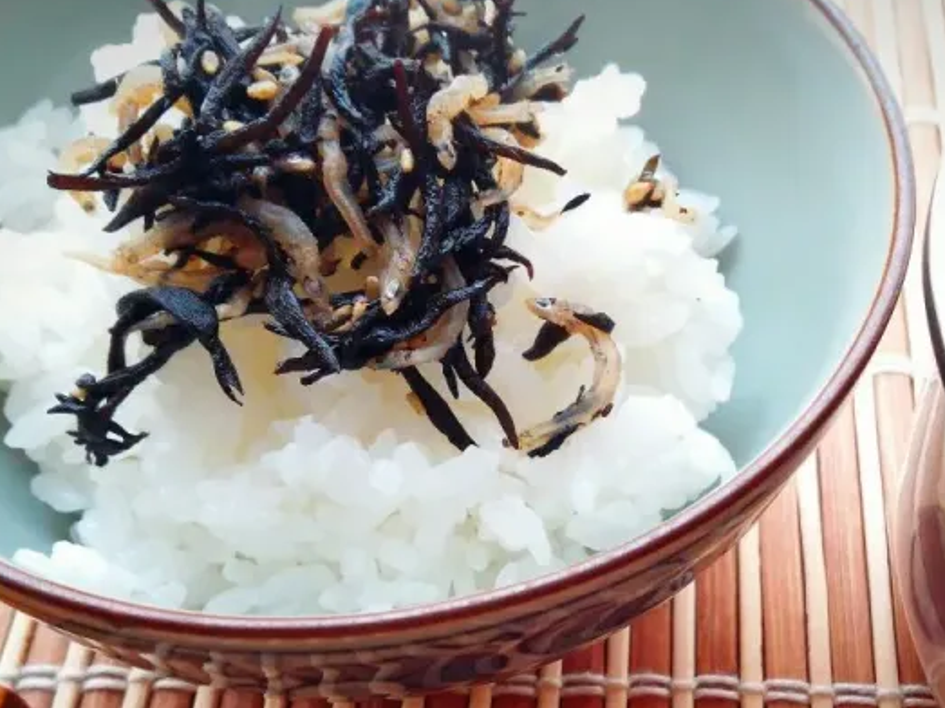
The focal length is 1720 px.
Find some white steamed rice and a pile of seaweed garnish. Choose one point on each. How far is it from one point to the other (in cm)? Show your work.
White steamed rice: pixel (347, 437), depth ≈ 17.7 cm
Pile of seaweed garnish: pixel (331, 201), depth ≈ 17.9 cm
Difference across the image ≈ 2.5 cm
Depth difference = 17.9 − 17.7 = 0.2 cm
Straight-line distance = √(difference across the image² + depth difference²) = √(2.5² + 0.2²) = 2.5 cm
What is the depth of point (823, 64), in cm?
18.5
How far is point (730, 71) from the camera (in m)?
0.20
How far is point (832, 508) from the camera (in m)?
0.21
